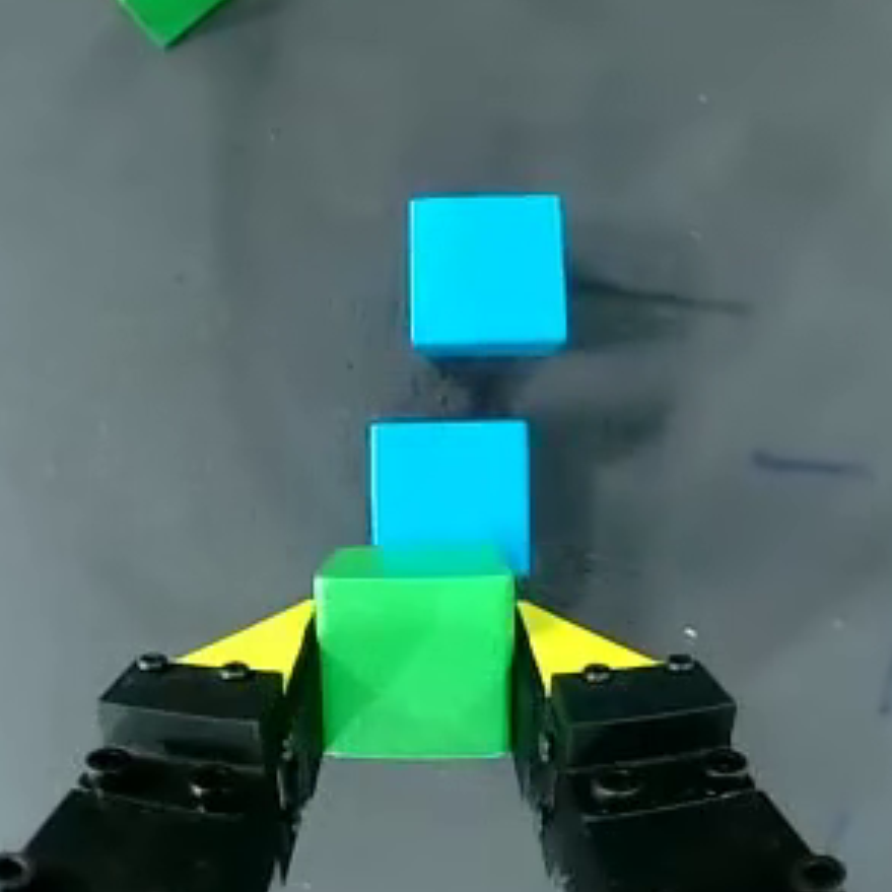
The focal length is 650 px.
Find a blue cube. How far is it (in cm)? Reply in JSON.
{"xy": [485, 254], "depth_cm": 12.3}
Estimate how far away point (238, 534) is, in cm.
15.1
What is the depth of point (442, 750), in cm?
8.9
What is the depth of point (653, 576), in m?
0.14
